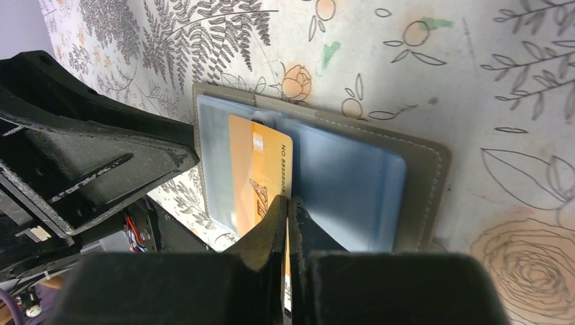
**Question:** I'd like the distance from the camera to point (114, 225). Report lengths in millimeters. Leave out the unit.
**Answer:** 377

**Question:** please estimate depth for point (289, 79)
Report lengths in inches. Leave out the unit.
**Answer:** 5.6

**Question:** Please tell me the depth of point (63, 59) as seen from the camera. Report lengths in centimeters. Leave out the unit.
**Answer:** 42.6

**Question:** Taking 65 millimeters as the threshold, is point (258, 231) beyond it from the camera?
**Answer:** yes

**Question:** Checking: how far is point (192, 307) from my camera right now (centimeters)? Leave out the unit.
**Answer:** 3.0

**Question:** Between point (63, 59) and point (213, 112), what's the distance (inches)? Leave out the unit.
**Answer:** 15.6

